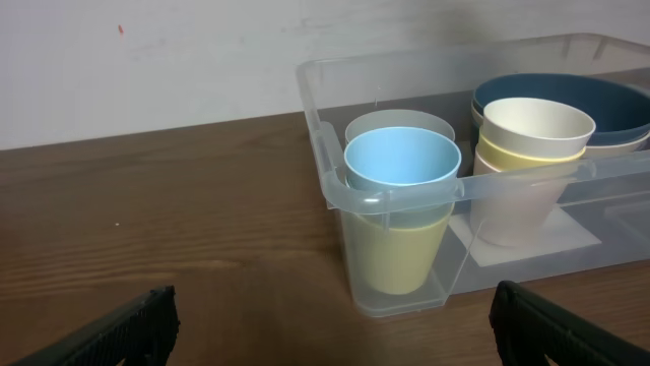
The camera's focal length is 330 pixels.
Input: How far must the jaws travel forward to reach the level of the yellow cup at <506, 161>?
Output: about 16.5 centimeters
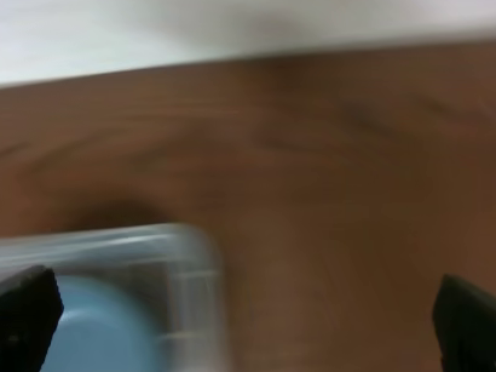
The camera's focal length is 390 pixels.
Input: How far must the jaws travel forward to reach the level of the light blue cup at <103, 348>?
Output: about 17.7 centimeters
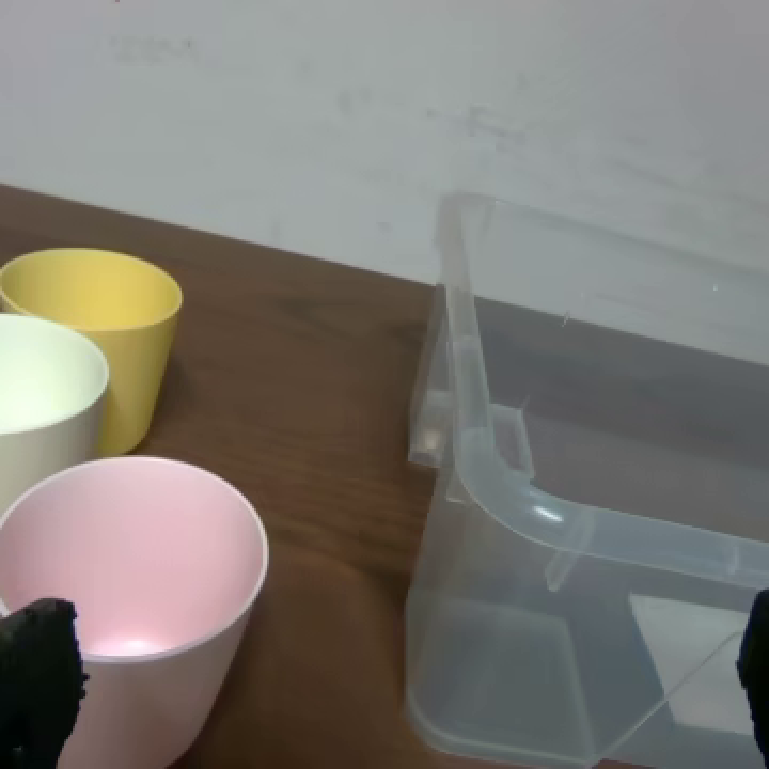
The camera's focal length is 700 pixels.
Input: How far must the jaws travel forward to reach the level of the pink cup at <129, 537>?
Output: about 12.0 centimeters
